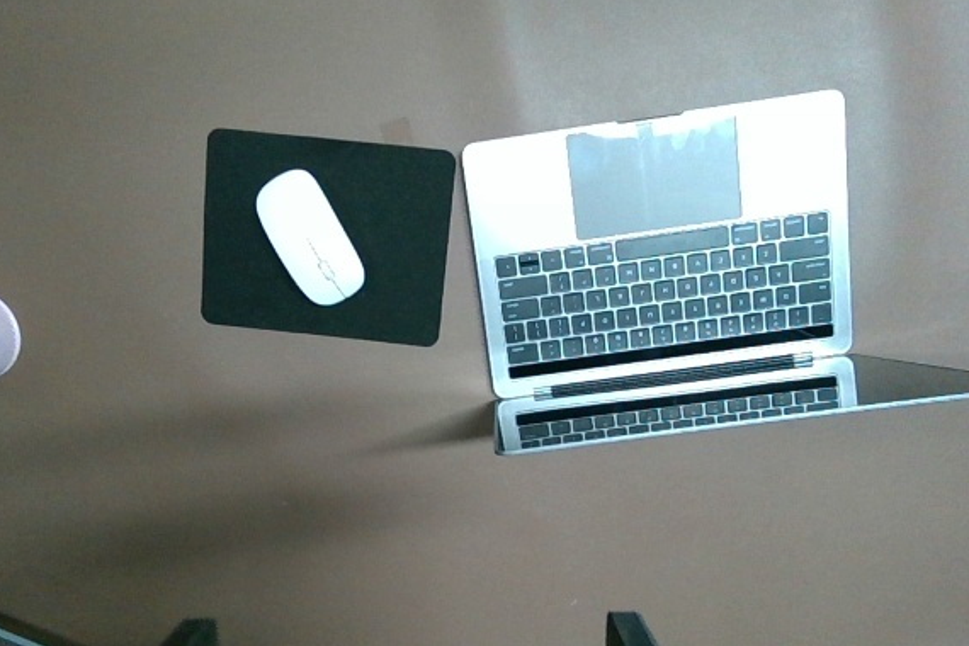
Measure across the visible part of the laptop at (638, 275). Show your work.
Physical size ≈ 30.0 cm
Endpoints: (481, 296), (847, 249)
Size in the image = sqrt((847 - 481)^2 + (296 - 249)^2) = 369 px
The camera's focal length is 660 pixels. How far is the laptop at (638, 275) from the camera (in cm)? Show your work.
Distance = focal length * physical size / size in the image = 660 * 30.0 / 369 = 53.7 cm
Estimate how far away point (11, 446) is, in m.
0.593
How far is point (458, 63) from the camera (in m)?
0.522
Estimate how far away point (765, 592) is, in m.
0.594
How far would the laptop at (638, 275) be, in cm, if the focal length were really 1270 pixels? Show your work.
Distance = focal length * physical size / size in the image = 1270 * 30.0 / 369 = 103.3 cm
